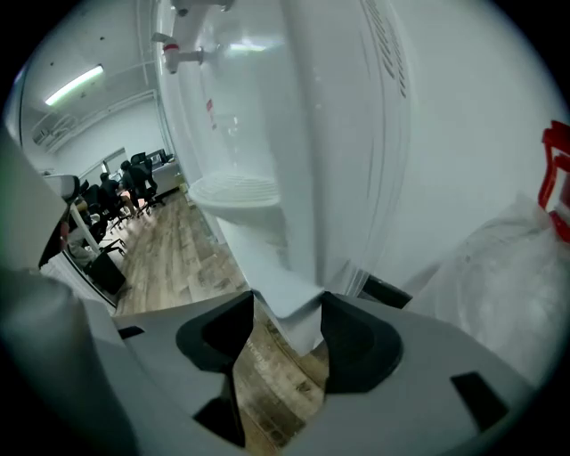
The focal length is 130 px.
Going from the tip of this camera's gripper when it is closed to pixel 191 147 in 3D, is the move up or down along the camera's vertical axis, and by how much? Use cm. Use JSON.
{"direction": "up", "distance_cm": 42.6}

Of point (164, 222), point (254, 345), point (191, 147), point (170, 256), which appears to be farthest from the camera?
point (164, 222)

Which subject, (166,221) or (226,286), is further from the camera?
(166,221)

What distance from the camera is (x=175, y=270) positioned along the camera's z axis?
656 mm

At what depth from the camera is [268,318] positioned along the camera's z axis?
410 mm

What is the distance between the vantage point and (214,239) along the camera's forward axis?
33.95 inches

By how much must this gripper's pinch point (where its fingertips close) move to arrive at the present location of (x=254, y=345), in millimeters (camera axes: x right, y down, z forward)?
(-94, 327, 234)

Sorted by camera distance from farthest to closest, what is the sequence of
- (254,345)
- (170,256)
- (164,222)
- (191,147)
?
(164,222) → (170,256) → (191,147) → (254,345)

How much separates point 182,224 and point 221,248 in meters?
0.786

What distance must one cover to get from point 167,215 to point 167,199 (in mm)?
1517

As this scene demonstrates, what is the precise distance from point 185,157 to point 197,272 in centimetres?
58.9

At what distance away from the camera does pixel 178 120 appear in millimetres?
419

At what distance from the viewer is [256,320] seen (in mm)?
408

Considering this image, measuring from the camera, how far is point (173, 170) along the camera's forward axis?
9.302 ft

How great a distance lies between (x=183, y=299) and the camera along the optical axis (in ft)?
1.612

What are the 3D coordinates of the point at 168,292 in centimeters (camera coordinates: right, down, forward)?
(-60.7, 34.6, 52.5)

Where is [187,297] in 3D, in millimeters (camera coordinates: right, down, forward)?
(-455, 333, 499)

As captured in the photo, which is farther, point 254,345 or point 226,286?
point 226,286

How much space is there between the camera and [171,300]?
48.6cm

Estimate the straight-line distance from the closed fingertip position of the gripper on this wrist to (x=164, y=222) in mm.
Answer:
1963

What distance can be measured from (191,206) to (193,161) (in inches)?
48.30

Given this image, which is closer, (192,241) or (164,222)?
(192,241)

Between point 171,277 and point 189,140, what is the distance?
738mm

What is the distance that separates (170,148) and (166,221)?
286.1cm

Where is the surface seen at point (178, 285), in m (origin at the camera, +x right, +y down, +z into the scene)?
(-0.561, 0.311, 0.561)

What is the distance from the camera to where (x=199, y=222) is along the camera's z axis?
1.132m
